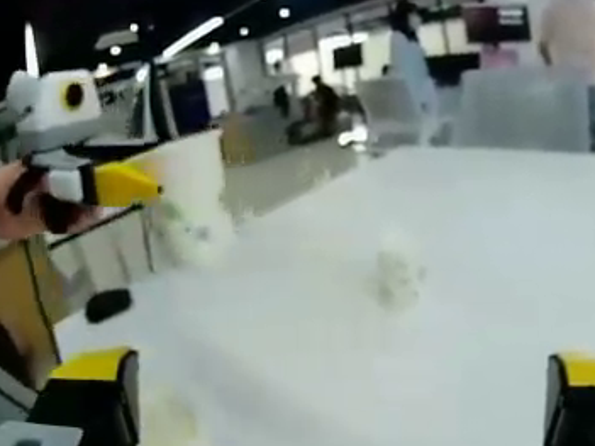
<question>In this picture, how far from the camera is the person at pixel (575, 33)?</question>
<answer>149 cm</answer>
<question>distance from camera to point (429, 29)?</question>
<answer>481 cm</answer>
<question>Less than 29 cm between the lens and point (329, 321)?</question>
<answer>no</answer>
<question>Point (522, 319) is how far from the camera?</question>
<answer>34 cm</answer>
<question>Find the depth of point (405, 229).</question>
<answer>64 cm</answer>
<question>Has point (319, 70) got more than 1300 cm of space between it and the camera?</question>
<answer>no</answer>
